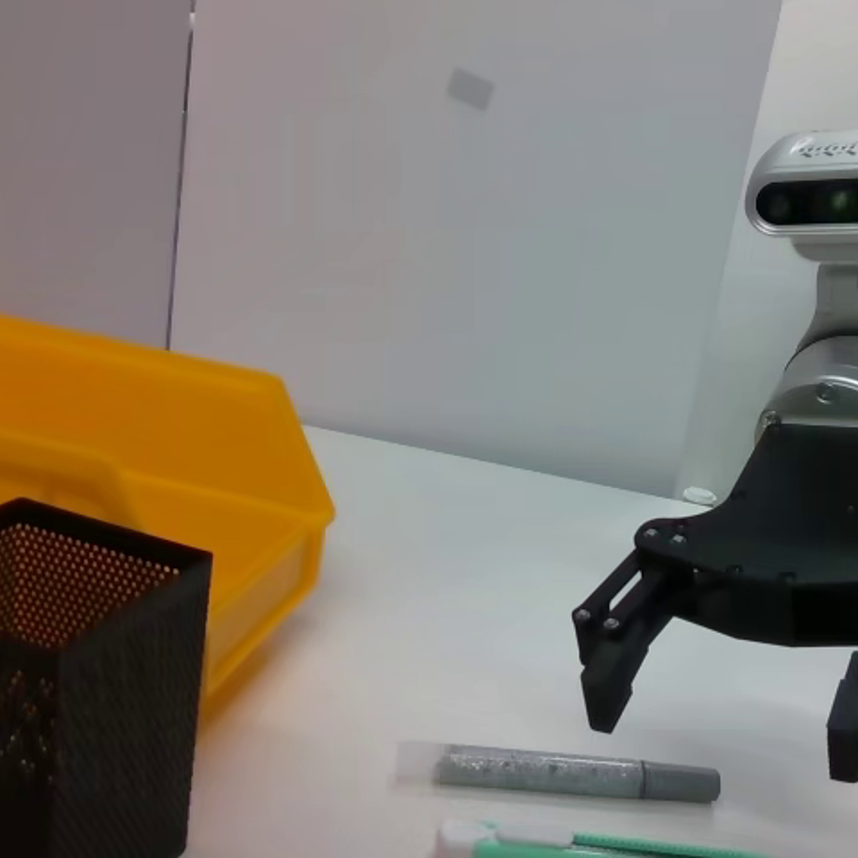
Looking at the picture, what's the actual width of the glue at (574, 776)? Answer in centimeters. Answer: Around 1.6 cm across.
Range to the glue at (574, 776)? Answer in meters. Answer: Somewhere near 0.431 m.
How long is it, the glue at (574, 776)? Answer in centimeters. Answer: Somewhere around 13.1 cm.
